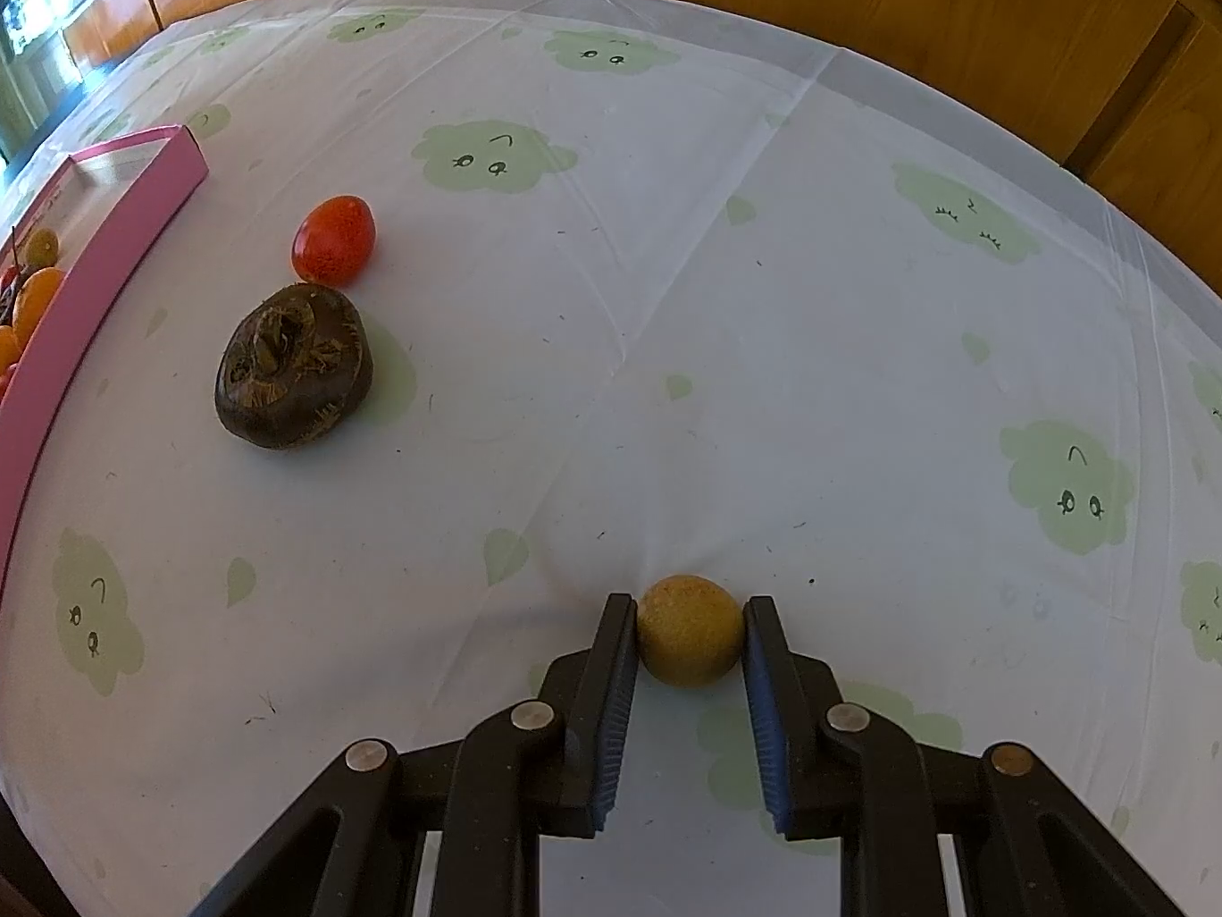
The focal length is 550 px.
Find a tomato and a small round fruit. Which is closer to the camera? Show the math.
Tomato: pixel (332, 247), depth ≈ 12.9 cm
Small round fruit: pixel (690, 622), depth ≈ 10.8 cm
Compare the depths: 10.8 < 12.9
Closer to the camera: small round fruit
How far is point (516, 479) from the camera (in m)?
0.128
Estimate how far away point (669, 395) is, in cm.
14.2
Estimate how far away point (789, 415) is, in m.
0.145
